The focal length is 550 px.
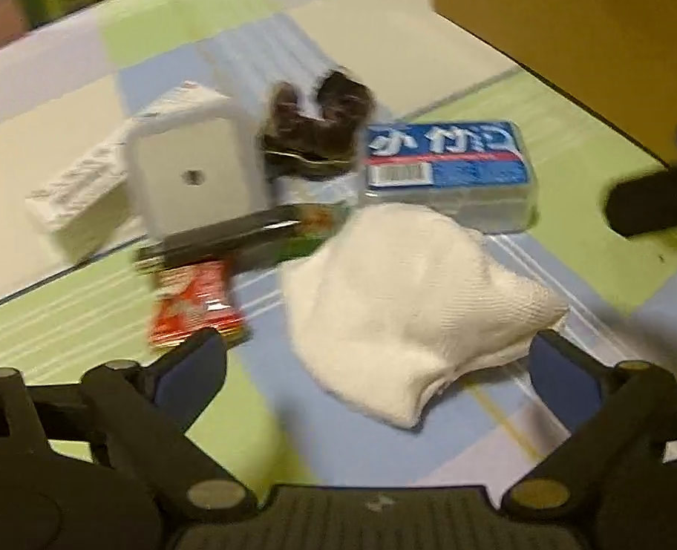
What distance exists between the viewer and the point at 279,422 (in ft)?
0.697

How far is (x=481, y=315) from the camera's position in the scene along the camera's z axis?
179 millimetres

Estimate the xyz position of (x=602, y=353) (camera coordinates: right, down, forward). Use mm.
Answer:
(111, 36, 216)

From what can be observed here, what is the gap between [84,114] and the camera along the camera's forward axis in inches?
13.68

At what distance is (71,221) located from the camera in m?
0.253

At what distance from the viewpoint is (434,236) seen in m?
0.188

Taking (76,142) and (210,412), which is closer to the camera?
(210,412)

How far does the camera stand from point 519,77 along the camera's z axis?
341mm

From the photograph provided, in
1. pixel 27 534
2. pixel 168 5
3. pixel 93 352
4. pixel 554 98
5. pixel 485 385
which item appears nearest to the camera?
pixel 27 534

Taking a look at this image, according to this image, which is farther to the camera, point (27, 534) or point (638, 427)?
point (638, 427)

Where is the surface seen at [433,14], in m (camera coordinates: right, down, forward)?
(0.073, -0.204, 0.399)

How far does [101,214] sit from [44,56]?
9.83 inches

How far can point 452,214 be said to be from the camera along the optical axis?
251 mm

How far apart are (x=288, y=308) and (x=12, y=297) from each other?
15.4 cm

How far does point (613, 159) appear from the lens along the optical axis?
28.7 centimetres

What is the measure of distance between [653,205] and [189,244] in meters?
0.191

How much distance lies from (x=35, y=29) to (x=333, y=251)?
1.402 feet

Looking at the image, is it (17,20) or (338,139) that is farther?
(17,20)

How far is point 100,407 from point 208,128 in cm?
18.5

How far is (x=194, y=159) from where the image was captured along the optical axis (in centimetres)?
25.1

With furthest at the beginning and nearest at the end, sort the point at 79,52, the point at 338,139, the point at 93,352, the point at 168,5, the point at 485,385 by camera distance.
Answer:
the point at 168,5 → the point at 79,52 → the point at 338,139 → the point at 93,352 → the point at 485,385

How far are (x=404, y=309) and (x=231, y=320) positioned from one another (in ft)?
0.251

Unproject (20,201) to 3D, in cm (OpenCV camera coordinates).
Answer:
(-19.7, -3.9, 30.0)
